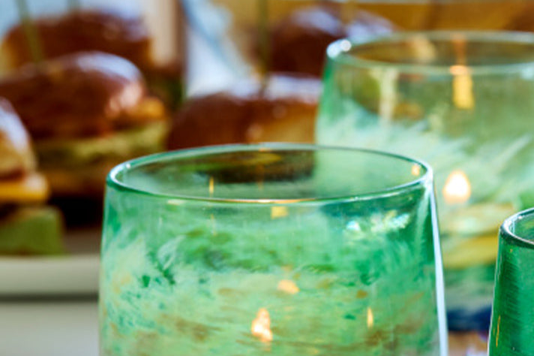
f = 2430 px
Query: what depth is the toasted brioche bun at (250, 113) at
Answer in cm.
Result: 92.5 centimeters
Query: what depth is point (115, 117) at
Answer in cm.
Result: 97.5 centimeters
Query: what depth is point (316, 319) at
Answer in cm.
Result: 62.3 centimeters
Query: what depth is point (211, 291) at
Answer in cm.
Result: 62.1 centimeters
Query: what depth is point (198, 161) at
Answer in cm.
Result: 65.7 centimeters
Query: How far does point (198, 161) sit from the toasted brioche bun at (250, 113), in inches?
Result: 10.6 inches
